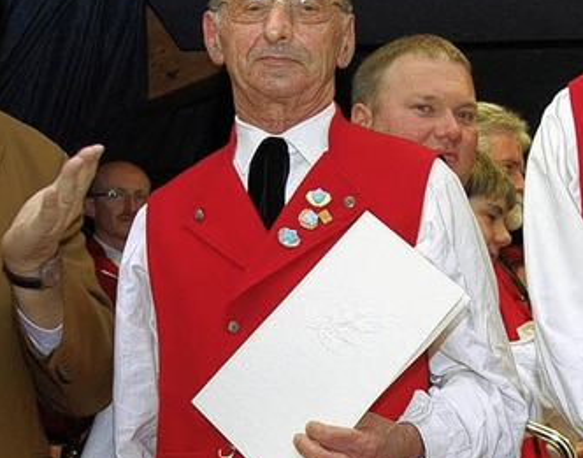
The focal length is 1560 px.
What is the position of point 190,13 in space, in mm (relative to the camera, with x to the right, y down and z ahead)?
(-457, -979, 7075)

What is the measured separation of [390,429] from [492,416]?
195 mm

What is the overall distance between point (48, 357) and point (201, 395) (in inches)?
10.5

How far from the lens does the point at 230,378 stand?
2.42 m

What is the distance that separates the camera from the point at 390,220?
254 cm

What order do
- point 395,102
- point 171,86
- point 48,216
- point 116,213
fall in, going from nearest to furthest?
point 48,216
point 395,102
point 116,213
point 171,86

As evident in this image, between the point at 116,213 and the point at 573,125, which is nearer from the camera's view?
the point at 573,125

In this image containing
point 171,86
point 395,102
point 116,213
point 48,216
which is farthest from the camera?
point 171,86

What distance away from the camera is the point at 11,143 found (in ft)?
8.84

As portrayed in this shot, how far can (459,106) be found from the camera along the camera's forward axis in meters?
3.80

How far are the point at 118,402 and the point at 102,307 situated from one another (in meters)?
0.18

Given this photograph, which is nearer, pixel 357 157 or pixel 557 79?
pixel 357 157

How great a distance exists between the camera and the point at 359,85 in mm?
3962

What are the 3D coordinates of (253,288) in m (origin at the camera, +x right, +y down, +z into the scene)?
(-0.06, 0.10, 2.50)

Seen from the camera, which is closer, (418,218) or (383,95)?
(418,218)

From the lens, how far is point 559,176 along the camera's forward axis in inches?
96.2

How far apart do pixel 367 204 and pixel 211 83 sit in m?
5.04

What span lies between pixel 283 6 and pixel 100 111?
14.5 ft

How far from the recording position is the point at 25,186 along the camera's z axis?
8.73ft

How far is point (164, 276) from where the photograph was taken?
2.57 metres

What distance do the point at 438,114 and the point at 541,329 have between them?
4.68 ft

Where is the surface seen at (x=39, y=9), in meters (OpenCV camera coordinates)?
(-1.02, -0.88, 6.30)

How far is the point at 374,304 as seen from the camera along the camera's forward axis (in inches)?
93.3
